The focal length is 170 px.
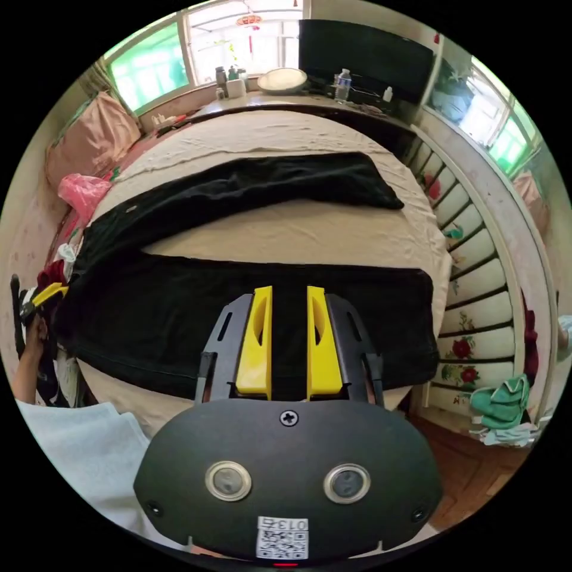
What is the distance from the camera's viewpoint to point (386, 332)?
0.877 feet

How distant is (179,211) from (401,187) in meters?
0.65

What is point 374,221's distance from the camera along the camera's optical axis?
1.160ft

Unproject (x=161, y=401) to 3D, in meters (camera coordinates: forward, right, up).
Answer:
(0.235, -0.254, -0.222)

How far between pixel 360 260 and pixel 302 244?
12.5cm

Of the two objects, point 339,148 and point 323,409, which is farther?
point 339,148

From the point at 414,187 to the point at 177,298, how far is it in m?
0.76

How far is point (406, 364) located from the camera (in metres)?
0.25

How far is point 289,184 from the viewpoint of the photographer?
33.9 cm

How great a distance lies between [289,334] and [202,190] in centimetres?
40.5

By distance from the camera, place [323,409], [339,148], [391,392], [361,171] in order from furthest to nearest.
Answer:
[339,148], [361,171], [391,392], [323,409]

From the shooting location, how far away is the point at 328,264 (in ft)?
1.05

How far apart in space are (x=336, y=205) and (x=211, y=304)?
35.6cm

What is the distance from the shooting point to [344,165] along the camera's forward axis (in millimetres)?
396

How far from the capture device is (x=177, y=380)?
243 millimetres

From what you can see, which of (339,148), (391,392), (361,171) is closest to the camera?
(391,392)

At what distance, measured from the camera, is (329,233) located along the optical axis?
1.117 feet

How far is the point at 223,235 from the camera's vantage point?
13.30 inches

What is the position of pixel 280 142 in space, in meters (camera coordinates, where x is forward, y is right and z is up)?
(0.454, -0.024, 0.527)

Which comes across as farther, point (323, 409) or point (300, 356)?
point (300, 356)

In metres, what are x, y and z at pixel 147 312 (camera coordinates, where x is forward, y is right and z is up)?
(0.282, -0.301, -0.046)

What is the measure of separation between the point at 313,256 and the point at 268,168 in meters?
0.29

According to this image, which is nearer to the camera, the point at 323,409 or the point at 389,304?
the point at 323,409
